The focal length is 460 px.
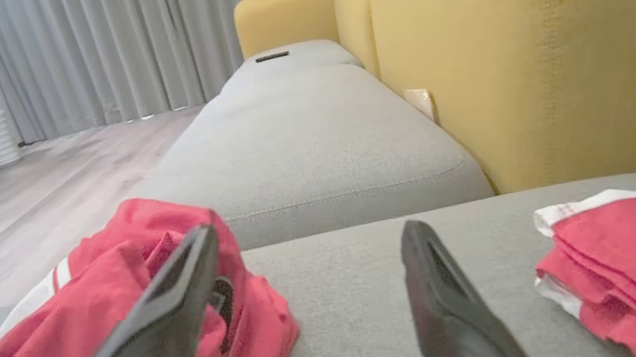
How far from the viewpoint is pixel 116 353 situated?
72mm

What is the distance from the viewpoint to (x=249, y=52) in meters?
2.895

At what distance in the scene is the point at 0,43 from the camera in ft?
11.658

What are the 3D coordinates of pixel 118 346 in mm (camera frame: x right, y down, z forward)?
(-33, 28, 73)

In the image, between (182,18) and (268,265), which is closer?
(268,265)

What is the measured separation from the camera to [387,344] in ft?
0.857

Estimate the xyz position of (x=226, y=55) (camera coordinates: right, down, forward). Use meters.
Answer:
(-0.734, -0.978, 3.678)

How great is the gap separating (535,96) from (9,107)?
4285 mm

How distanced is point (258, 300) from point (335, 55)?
1689 mm

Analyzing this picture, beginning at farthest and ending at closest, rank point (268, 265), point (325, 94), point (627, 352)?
point (325, 94), point (268, 265), point (627, 352)

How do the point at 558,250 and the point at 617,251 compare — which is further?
the point at 558,250

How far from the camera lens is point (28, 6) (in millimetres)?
3472

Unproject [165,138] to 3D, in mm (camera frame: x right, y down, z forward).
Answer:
(-948, -249, 2817)

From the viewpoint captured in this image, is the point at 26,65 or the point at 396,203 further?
the point at 26,65

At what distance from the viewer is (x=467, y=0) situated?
64.8 centimetres

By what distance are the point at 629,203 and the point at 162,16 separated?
3777 millimetres

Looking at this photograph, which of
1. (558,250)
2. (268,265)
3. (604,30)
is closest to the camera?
(558,250)

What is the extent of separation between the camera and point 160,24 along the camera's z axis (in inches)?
140.36

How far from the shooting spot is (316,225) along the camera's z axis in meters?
0.597

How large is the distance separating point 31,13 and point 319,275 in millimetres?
4073

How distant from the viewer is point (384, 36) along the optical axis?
1378mm

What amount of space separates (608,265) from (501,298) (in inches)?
2.79

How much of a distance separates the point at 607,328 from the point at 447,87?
63.6 centimetres
